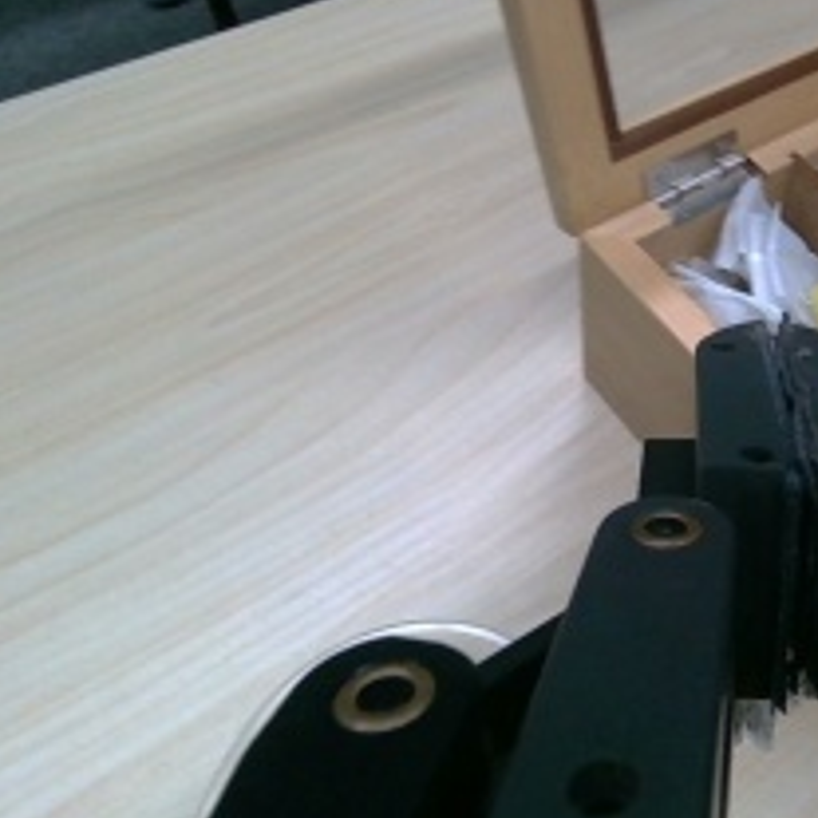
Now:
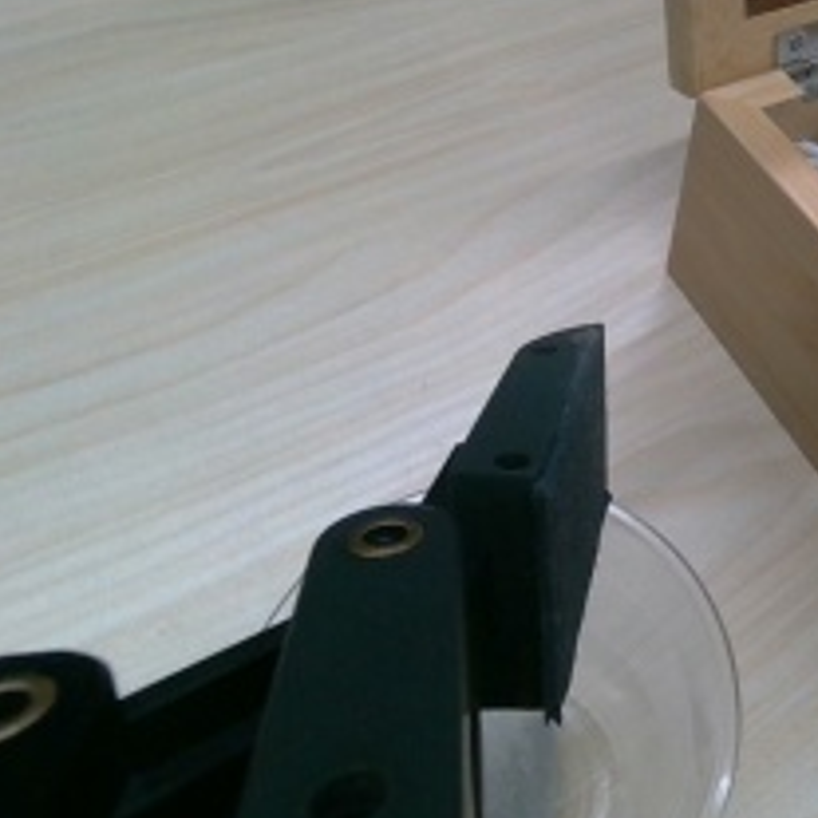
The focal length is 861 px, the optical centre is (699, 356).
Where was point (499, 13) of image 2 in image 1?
[419, 147]
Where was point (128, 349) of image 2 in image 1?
[102, 512]
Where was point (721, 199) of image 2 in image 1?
[613, 320]
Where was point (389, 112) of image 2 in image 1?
[323, 257]
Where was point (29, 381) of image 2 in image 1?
[15, 553]
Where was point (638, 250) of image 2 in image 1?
[557, 360]
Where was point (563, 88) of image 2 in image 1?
[481, 213]
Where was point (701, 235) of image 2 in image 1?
[604, 348]
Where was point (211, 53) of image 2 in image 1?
[157, 220]
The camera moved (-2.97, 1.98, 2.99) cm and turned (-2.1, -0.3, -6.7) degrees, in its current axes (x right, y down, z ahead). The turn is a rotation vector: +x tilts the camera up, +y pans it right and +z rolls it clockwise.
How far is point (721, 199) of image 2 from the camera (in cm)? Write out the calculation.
Same point in image 1: (613, 320)
Lens distortion: small
With the camera's turn undone = (613, 320) rotated by (2.1, 0.3, 6.7) degrees = (624, 279)
Disparity in x = 624 - 721 = -97 px
Pixels from centre = 624 - 699 = -75 px
Depth = (focal length × move right - pixels from centre × move ahead) / disparity = (861 × (-2.97) - (-75) × 2.99) / (-97) = (-2557.17 - (-224.25)) / (-97) = -2332.92 / (-97) = 24.1 cm
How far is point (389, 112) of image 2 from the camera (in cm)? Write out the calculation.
Same point in image 1: (323, 257)
Lens distortion: small
With the camera's turn undone = (323, 257) rotated by (2.1, 0.3, 6.7) degrees = (342, 182)
Disparity in y = 182 - 112 = 70 px
Pixels from centre = 182 - 356 = -174 px
Depth = (focal length × move down - pixels from centre × move ahead) / disparity = (861 × 1.98 - (-174) × 2.99) / 70 = (1704.78 - (-520.26)) / 70 = 2225.04 / 70 = 31.8 cm
